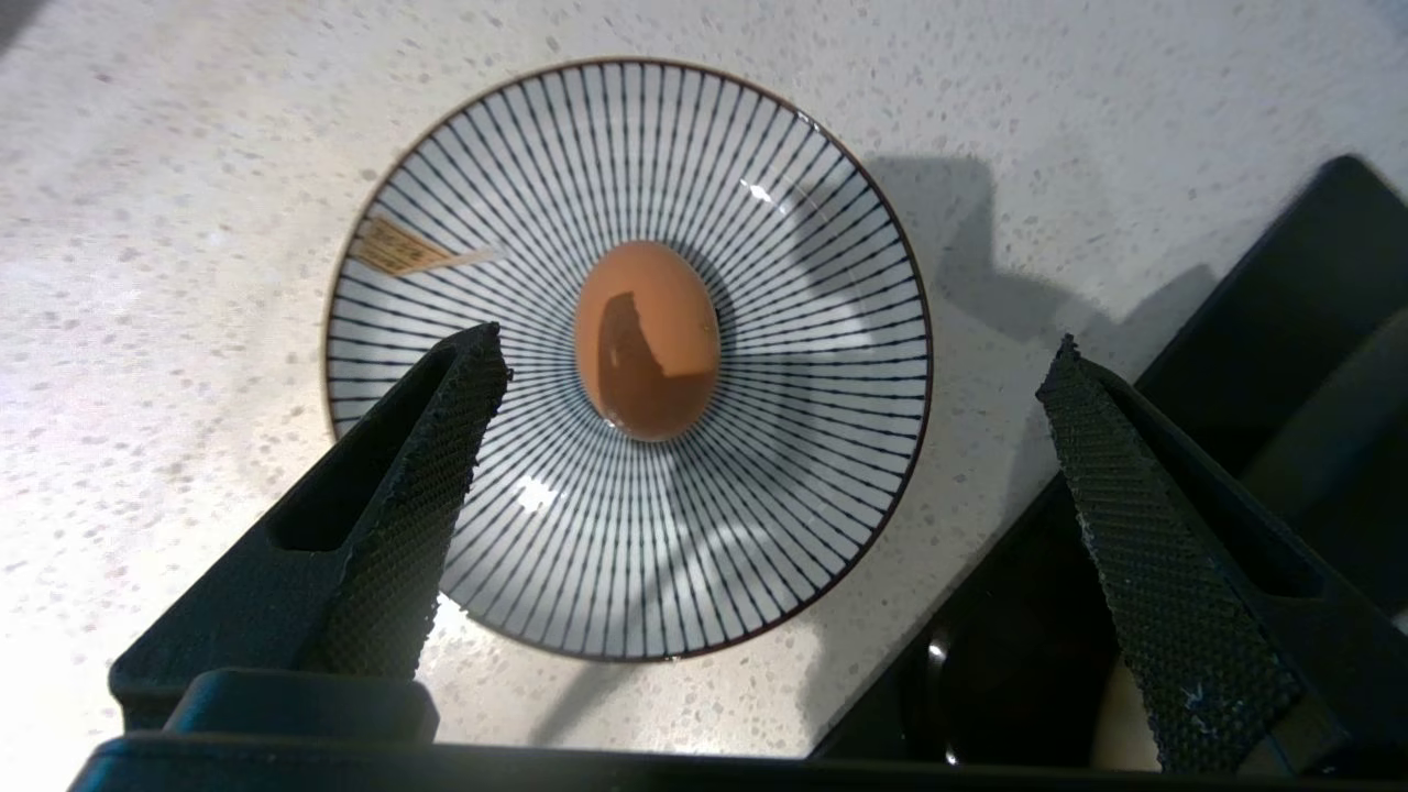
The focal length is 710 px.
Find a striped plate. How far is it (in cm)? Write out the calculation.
Position in the image: (472, 176)
Endpoints: (458, 107), (814, 602)
Size in the image = √((814 - 458)² + (602 - 107)²) = 610 px
True size ≈ 18.2 cm
Distance = focal length × true size / size in the image = 710 × 18.2 / 610 = 21.2 cm
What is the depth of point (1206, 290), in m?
0.251
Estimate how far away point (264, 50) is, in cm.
22.8
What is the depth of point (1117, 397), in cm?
10.5
